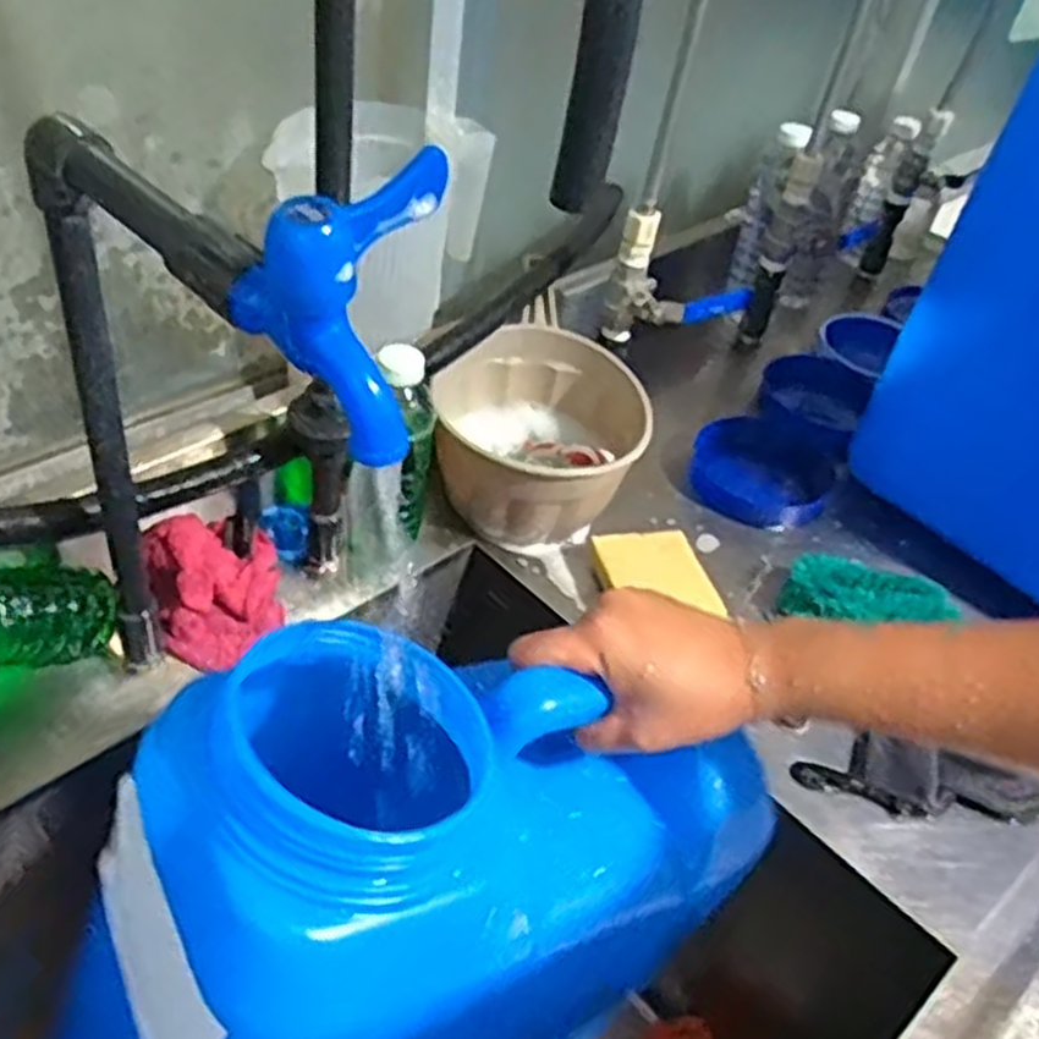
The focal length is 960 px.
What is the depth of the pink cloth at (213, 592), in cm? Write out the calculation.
Opposite edges: (198, 516), (198, 670)
Actual size ≈ 10.9 cm
Size in pixels = 670 − 516 = 154 px
Depth = focal length × actual size ÷ size in pixels = 960 × 10.9 ÷ 154 = 67.9 cm
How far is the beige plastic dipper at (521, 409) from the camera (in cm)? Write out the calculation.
Opposite edges: (528, 323), (528, 552)
Actual size ≈ 18.3 cm
Size in pixels = 552 − 323 = 229 px
Depth = focal length × actual size ÷ size in pixels = 960 × 18.3 ÷ 229 = 76.7 cm
